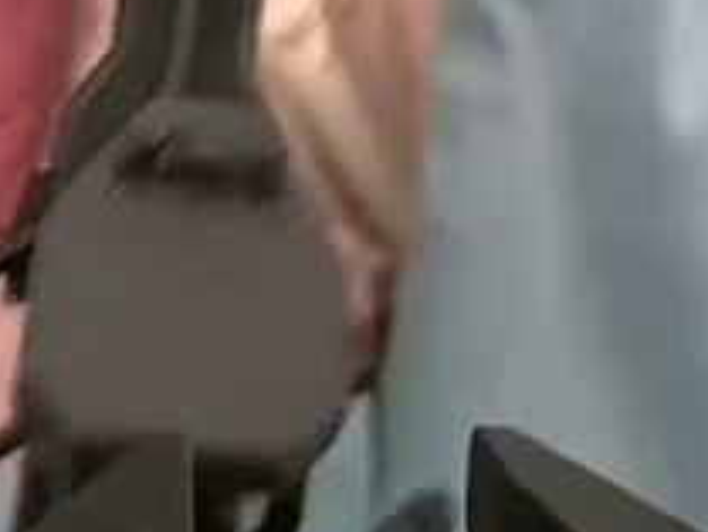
What's the depth to point [645, 22]? Report lengths in inches.
Answer:
I'd estimate 13.2 inches.
What's the depth to point [669, 448]? Report lengths in inches.
Answer:
I'd estimate 14.7 inches.
What's the depth to point [699, 316]? Report lengths in inches.
Answer:
I'd estimate 13.9 inches.
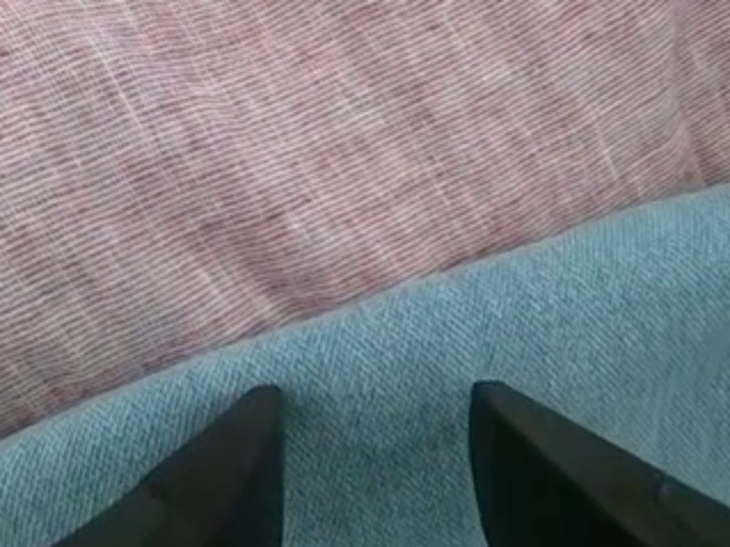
What's the depth to point [213, 163]? Report lengths in inches.
Answer:
I'd estimate 4.7 inches.
What's the depth to point [648, 145]? Report lengths in inches.
Answer:
I'd estimate 5.7 inches.
What's the depth to point [58, 225]? Report lengths in inches.
Answer:
I'd estimate 4.3 inches.
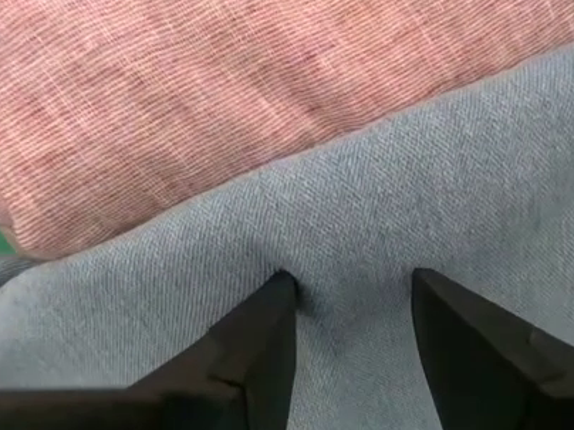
What's the depth to point [220, 102]? Report lengths in inches.
Answer:
I'd estimate 4.2 inches.
What's the depth to point [198, 94]? Report lengths in inches.
Answer:
I'd estimate 4.1 inches.
What's the depth to point [94, 117]? Report lengths in inches.
Answer:
I'd estimate 4.0 inches.
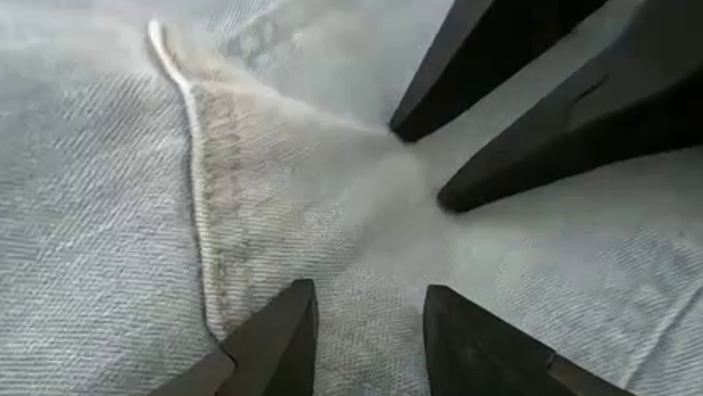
What's the depth to point [2, 307]? Report lengths in inches.
Answer:
I'd estimate 4.2 inches.
What's the depth to point [439, 274]? Report lengths in inches.
Answer:
I'd estimate 5.3 inches.
What's the depth to point [536, 198]? Report lengths in inches.
Answer:
I'd estimate 6.0 inches.
